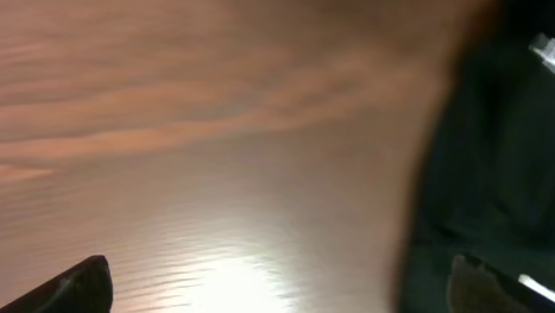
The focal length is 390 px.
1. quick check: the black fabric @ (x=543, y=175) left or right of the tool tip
For the black fabric @ (x=543, y=175), it's right.
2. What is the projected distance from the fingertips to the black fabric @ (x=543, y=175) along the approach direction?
It's 110 mm.
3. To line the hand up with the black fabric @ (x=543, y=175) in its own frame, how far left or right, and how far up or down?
You'd move 143 mm to the right and 29 mm down.
